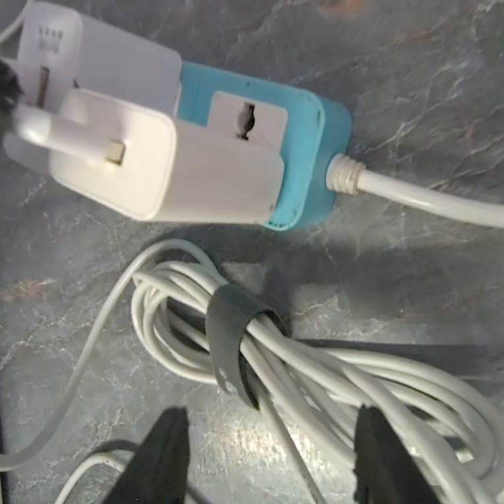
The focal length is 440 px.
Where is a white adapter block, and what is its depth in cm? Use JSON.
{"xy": [191, 175], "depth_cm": 11.7}
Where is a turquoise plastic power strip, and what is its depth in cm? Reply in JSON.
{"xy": [318, 123], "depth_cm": 15.1}
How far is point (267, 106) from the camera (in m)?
0.154
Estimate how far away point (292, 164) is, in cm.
15.4
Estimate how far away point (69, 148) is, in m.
0.105
